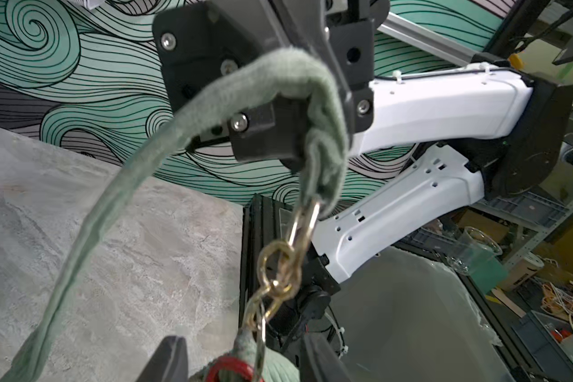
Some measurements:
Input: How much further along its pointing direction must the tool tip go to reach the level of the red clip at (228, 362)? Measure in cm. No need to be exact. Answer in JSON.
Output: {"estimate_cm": 1}
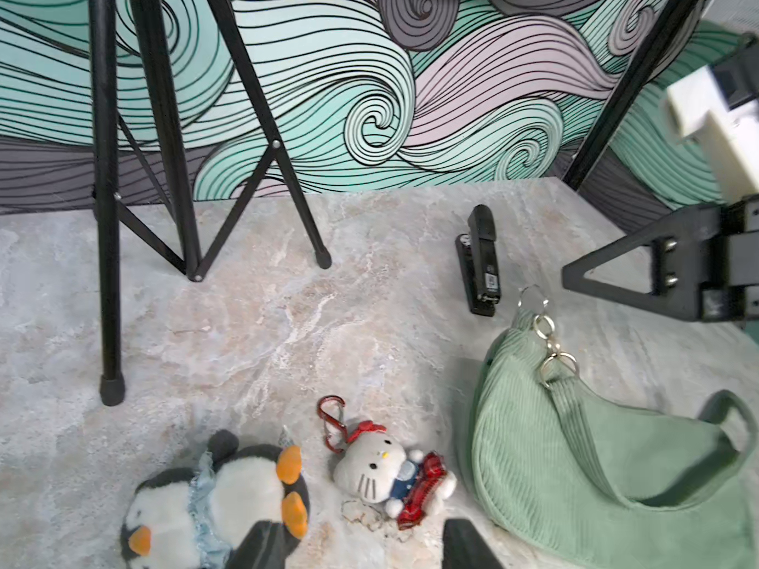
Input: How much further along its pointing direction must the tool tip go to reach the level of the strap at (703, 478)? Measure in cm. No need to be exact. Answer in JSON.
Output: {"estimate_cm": 17}
